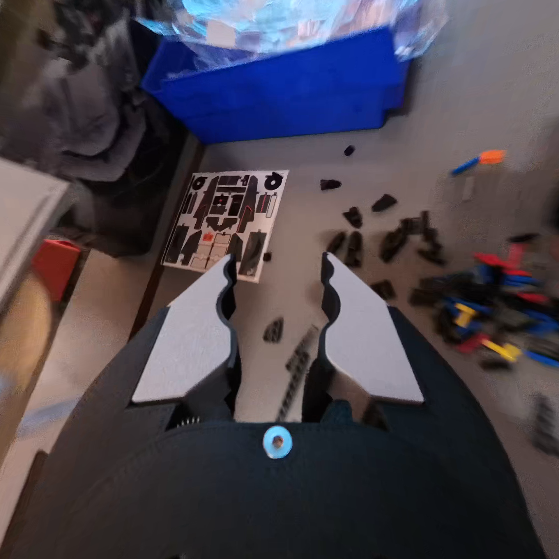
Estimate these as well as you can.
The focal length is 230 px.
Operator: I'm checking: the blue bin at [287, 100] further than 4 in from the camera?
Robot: yes
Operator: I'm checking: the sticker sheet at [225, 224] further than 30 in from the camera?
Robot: no
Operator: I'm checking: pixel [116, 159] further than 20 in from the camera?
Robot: no
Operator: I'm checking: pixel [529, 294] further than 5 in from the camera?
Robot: yes
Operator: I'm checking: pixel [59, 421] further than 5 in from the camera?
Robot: yes
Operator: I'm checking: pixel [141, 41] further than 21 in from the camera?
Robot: no
